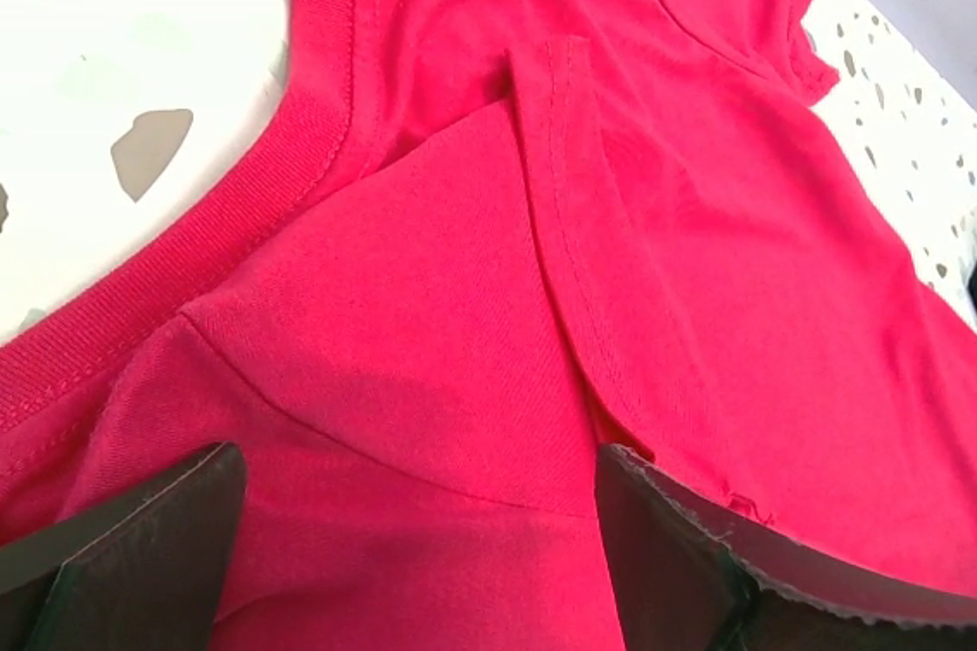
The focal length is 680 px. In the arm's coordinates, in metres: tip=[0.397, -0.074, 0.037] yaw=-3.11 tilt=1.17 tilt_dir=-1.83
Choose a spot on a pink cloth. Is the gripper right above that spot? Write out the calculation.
Pink cloth: at (408, 361)
Going straight down, the gripper lands at: (374, 465)
Error right in the image ≈ 0.007 m
Error up in the image ≈ 0.027 m
Image right, in the arm's axes = (cos(yaw), sin(yaw)) = (cos(-3.11), sin(-3.11)) = (-1.000, -0.032)
Image up, in the arm's axes = (-sin(yaw), cos(yaw)) = (0.032, -1.000)
Move = error right × image right + error up × image up = 0.007 × (-1.000, -0.032) + 0.027 × (0.032, -1.000) = (-0.006, -0.027) m
Target = tip + move = (0.397, -0.074) + (-0.006, -0.027) = (0.391, -0.101) m
Distance to move = √((-0.006)² + (-0.027)²) = 0.028 m
Lined up (within 0.02 m)? 0.028 ≥ 0.02, so no
